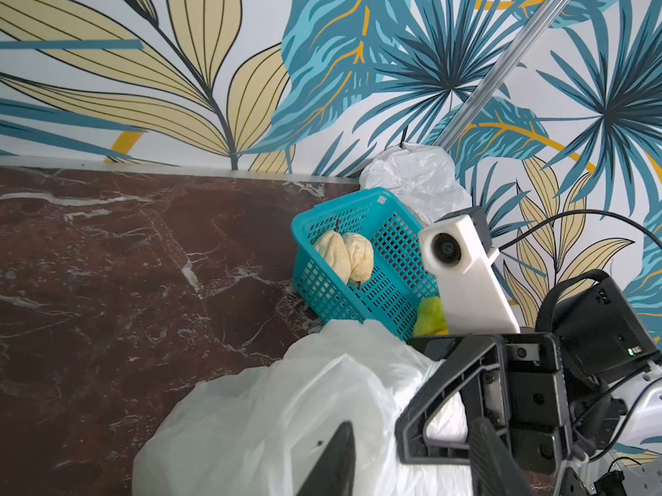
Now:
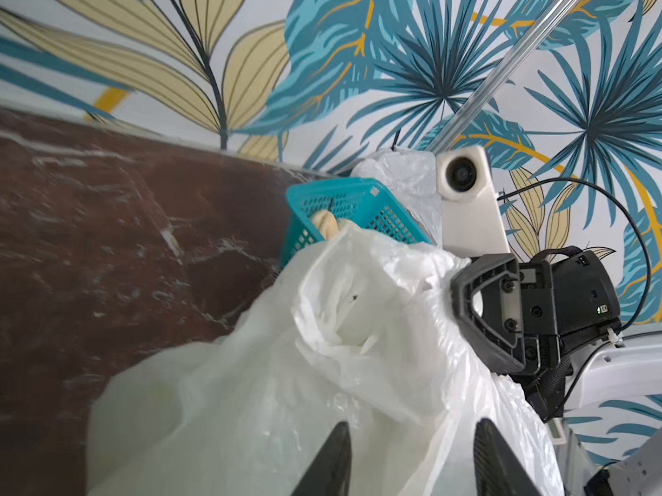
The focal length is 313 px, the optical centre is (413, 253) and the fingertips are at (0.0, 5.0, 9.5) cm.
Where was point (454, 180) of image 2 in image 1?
[440, 253]
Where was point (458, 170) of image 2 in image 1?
[443, 244]
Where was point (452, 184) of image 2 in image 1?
[438, 258]
